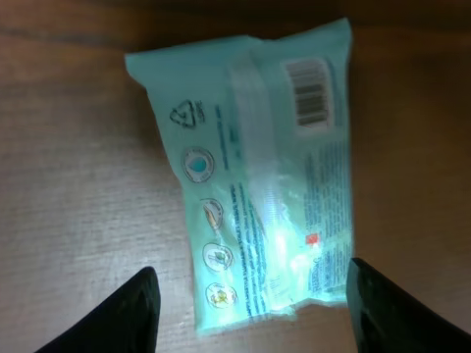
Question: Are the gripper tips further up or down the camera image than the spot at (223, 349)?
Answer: Up.

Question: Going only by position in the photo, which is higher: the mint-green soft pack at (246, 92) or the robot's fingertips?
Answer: The mint-green soft pack at (246, 92).

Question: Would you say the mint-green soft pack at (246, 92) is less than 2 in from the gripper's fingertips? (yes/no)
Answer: No.

